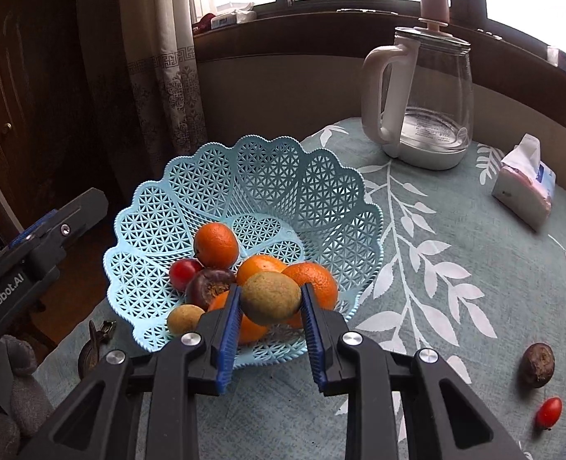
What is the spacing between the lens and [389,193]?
26.9cm

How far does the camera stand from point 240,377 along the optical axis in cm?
15.3

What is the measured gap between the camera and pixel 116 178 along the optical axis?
52.45 inches

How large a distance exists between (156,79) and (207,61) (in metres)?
0.21

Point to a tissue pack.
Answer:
(526,184)

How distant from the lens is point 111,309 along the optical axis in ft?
0.61

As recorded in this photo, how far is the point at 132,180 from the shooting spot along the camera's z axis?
1298 mm

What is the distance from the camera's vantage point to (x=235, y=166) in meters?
0.26

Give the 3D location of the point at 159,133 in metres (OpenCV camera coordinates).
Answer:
(-0.494, -0.387, 0.885)

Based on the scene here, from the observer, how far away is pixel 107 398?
4.5 cm

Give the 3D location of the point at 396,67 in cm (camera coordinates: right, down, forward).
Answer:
(14.2, -19.7, 24.2)

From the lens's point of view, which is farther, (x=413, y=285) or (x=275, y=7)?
(x=275, y=7)

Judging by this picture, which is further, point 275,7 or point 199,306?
point 275,7

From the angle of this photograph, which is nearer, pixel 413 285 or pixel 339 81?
pixel 413 285

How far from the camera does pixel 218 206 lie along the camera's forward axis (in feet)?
0.84

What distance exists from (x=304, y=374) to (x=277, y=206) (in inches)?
6.24

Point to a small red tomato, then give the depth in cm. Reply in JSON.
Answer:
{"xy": [182, 273], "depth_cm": 18.7}

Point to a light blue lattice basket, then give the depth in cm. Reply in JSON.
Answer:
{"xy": [315, 184], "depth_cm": 23.6}

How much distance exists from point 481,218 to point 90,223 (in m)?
0.36

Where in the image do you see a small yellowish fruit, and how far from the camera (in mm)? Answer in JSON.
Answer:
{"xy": [185, 319], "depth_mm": 141}

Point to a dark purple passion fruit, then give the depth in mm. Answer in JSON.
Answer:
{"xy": [209, 286], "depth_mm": 172}

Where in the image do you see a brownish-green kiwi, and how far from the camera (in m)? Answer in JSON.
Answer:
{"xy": [271, 298], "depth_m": 0.105}

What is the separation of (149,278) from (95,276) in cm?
125.5
